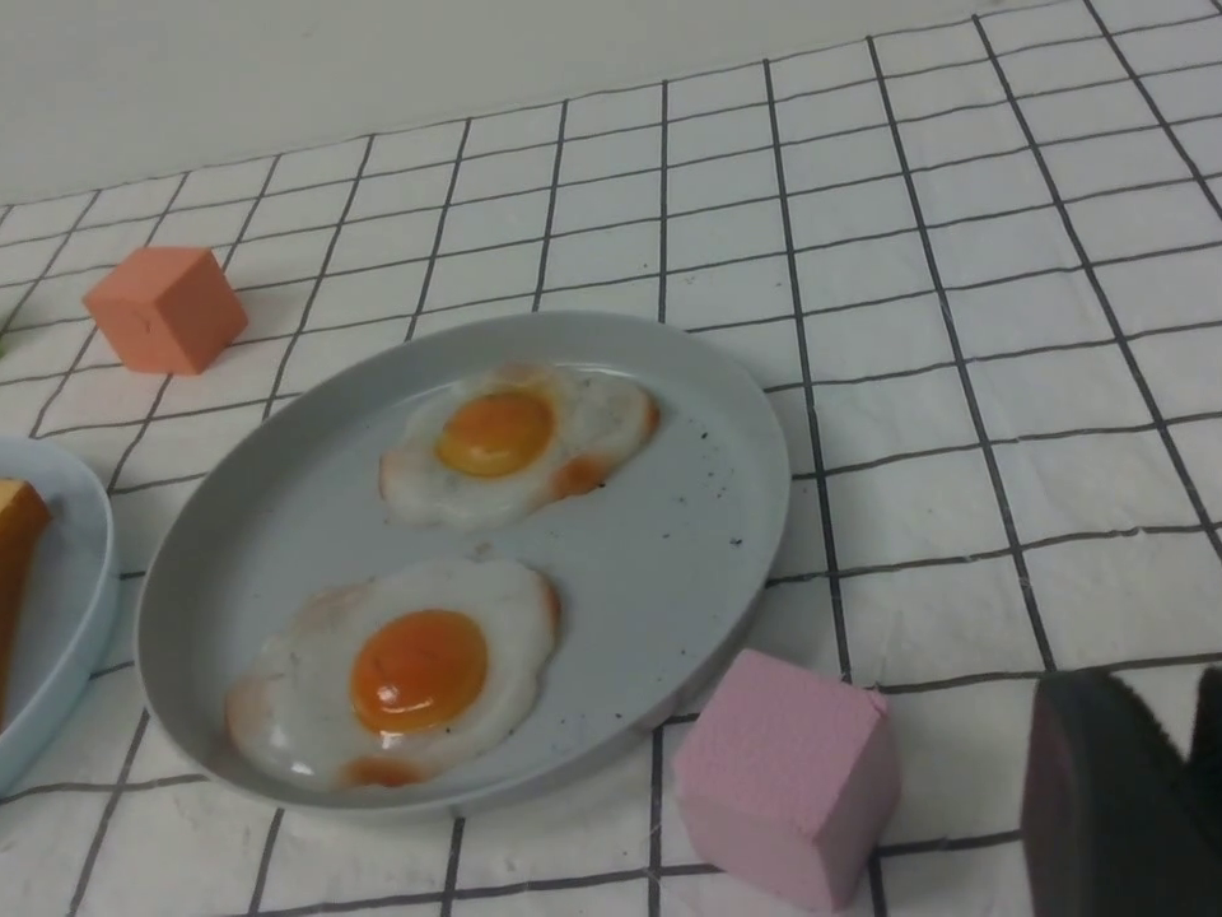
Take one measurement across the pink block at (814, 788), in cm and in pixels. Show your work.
Physical size ≈ 4.7 cm
Opposite edges: (689, 729), (886, 823)
Size in pixels = √((886 - 689)² + (823 - 729)²) = 218 px
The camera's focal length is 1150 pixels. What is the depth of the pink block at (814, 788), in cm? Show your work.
Distance = focal length · physical size / size in pixels = 1150 · 4.7 / 218 = 24.8 cm
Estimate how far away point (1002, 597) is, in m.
0.291
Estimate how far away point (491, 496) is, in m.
0.350
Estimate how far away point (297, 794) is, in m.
0.284
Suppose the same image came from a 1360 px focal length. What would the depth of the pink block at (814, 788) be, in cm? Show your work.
Distance = focal length · physical size / size in pixels = 1360 · 4.7 / 218 = 29.3 cm
